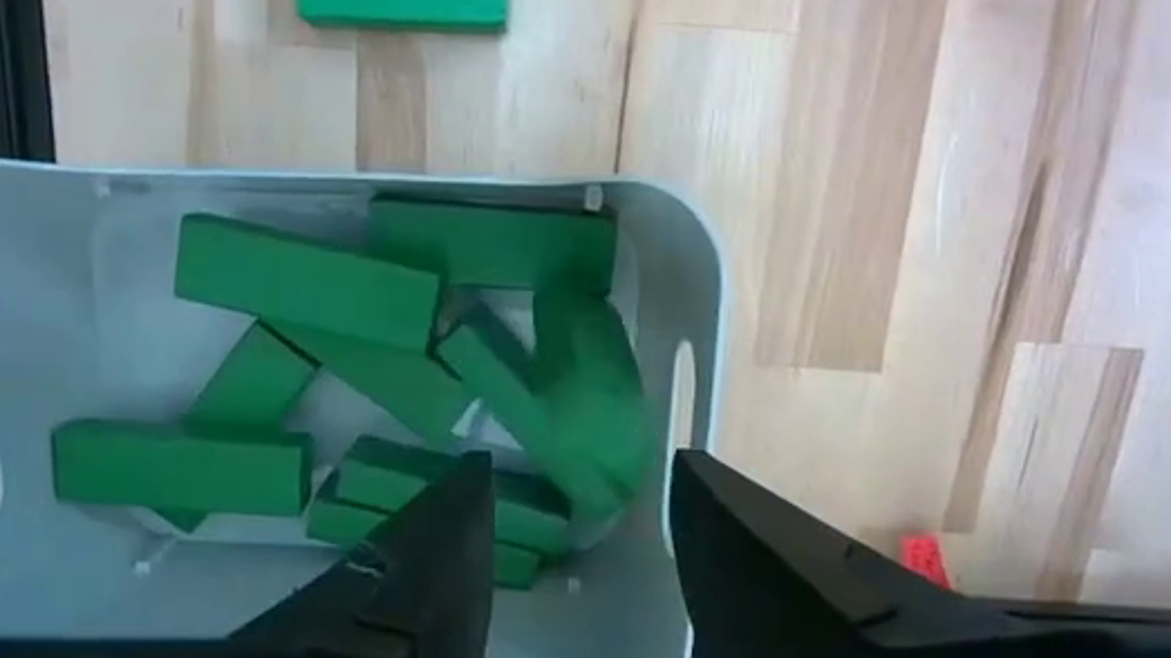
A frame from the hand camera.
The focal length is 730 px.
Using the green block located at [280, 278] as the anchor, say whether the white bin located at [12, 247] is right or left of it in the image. left
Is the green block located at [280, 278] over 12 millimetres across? yep
